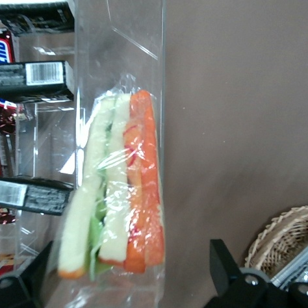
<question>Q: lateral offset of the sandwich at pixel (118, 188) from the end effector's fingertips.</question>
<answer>Left: 0.4in.</answer>
